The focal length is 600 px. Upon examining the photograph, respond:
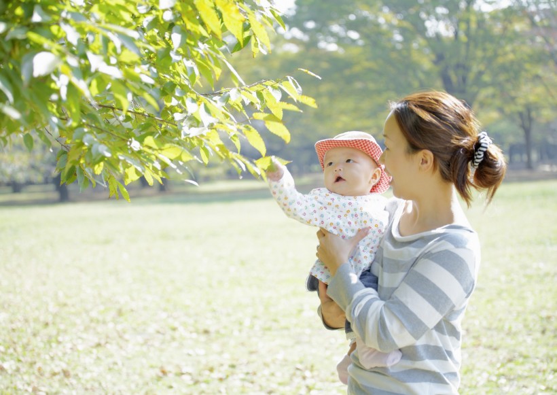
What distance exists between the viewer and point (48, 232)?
16016 mm

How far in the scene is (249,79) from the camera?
37.6 metres

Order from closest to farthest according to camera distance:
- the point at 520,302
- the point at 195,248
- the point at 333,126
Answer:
1. the point at 520,302
2. the point at 195,248
3. the point at 333,126

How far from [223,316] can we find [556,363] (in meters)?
3.74

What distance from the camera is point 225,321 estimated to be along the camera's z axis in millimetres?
7121

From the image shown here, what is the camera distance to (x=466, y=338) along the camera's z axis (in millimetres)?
6137

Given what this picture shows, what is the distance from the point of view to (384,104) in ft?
115

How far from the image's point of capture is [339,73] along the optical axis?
34.7 metres

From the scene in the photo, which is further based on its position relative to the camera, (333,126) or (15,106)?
(333,126)

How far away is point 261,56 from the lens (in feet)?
125

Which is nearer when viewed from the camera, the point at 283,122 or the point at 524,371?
the point at 283,122

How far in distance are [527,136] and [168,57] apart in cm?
3910

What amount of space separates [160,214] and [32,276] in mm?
10696

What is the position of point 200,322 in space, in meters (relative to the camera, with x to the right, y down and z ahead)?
(-0.91, 1.46, 7.07)

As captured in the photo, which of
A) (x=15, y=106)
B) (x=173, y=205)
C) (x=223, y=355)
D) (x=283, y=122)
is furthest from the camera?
(x=173, y=205)

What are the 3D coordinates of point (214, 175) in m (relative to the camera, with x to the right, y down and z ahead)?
(-4.27, -1.46, 40.53)

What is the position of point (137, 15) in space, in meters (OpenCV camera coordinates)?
(-0.43, -0.55, 1.83)

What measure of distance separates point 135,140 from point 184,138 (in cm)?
15

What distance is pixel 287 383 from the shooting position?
514 centimetres

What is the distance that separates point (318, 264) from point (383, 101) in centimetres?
3307

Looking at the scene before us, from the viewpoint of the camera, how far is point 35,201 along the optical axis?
3081cm

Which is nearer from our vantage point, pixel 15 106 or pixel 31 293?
pixel 15 106

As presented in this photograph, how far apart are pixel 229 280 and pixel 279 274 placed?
83cm
